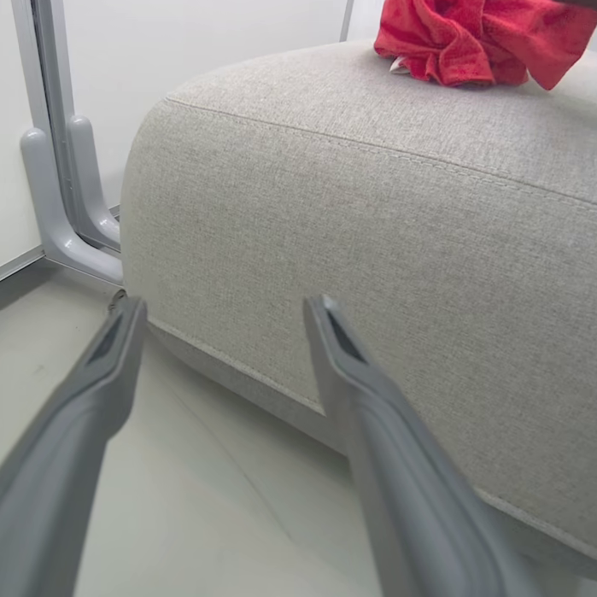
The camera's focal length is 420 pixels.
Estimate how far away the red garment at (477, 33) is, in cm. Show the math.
Physical size ≈ 15.3 cm
Opposite edges: (378, 30), (590, 38)
Size in the image = √((590 - 378)² + (38 - 30)²) = 212 px
Distance from the camera = focal length · physical size / size in the image = 420 · 15.3 / 212 = 30.3 cm
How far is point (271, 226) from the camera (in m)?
0.304
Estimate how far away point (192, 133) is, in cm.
33.1
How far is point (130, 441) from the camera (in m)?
0.453
